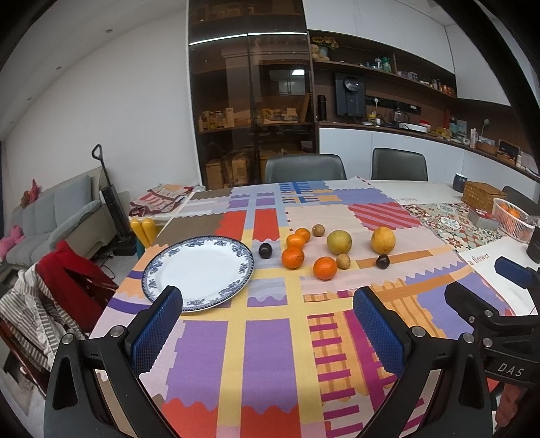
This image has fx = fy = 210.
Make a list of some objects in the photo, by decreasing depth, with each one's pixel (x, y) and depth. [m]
1. black vacuum cleaner: [125, 245]; 1.753 m
2. gray chair: [388, 164]; 0.974 m
3. gray chair: [305, 167]; 0.890 m
4. yellow-green round fruit: [318, 230]; 0.454 m
5. orange fruit: [303, 232]; 0.437 m
6. orange fruit: [295, 240]; 0.413 m
7. dark purple fruit: [265, 249]; 0.399 m
8. blue and white plate: [208, 271]; 0.374 m
9. yellow round fruit: [339, 242]; 0.374 m
10. yellow round fruit: [383, 241]; 0.361 m
11. orange fruit: [292, 257]; 0.357 m
12. yellow-green round fruit: [343, 261]; 0.351 m
13. dark purple fruit: [382, 262]; 0.339 m
14. orange fruit: [324, 268]; 0.329 m

